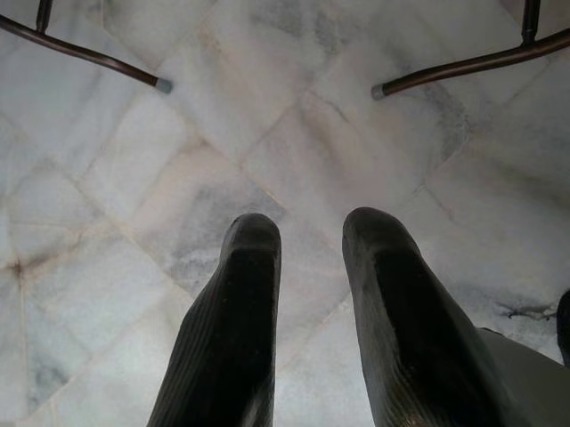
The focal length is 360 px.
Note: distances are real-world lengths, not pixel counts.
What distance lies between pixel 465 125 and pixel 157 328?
2.282ft

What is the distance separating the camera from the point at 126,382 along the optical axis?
71.3 cm

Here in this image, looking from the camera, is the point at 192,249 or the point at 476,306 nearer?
the point at 476,306

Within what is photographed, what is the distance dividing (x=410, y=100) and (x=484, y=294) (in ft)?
1.21

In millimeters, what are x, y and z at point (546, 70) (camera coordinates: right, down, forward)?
(449, -254, 630)

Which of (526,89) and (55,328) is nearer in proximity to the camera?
(526,89)

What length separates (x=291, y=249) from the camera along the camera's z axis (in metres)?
0.68

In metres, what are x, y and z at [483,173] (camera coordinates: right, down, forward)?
(0.340, -0.074, 0.634)

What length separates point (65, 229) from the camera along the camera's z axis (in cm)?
76.5

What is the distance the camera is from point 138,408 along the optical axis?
27.77 inches

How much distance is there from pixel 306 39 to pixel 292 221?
359 millimetres

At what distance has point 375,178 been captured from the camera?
0.66 meters

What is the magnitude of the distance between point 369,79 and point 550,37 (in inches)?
11.07

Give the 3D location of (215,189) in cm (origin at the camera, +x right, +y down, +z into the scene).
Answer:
(-14.7, -5.1, 71.0)

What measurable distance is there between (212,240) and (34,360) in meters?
0.46

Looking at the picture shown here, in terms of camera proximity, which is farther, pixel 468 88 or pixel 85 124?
pixel 85 124

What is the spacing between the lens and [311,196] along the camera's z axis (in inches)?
26.72

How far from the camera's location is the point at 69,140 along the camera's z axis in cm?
79.3

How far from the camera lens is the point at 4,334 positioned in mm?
768

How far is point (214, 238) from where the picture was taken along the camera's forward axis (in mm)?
702

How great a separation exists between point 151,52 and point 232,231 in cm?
80.8
